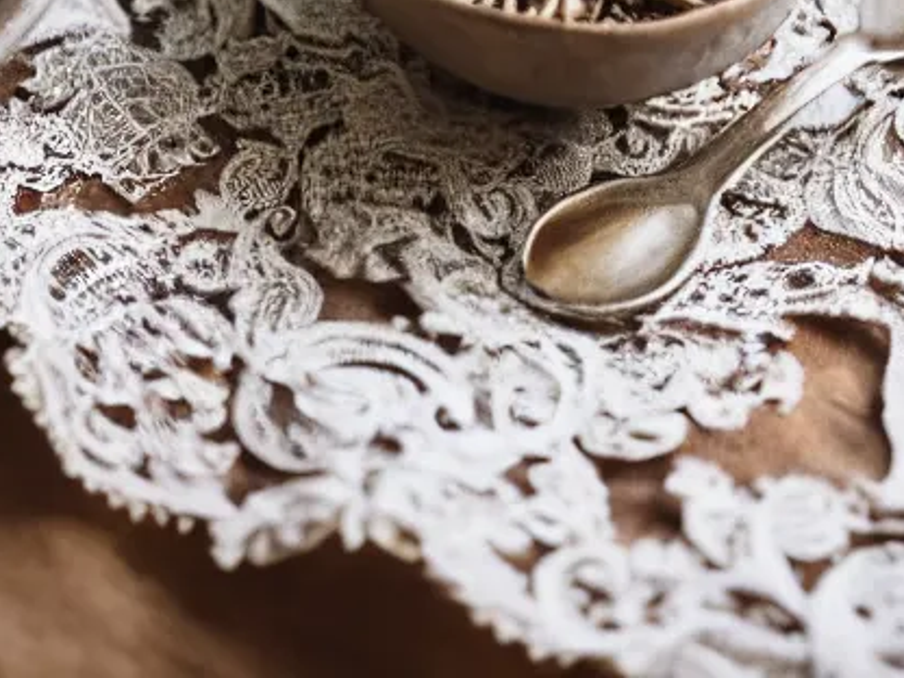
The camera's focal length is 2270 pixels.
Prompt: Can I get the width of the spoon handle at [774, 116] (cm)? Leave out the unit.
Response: 0.8

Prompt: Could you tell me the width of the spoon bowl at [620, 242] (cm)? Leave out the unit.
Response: 2.6

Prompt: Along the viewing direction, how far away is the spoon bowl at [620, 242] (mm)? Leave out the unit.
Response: 452

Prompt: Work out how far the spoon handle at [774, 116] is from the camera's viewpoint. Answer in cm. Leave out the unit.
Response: 46.3

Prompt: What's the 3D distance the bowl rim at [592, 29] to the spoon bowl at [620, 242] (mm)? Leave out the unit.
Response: 46

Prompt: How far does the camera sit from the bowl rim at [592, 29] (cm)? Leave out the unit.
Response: 43.4

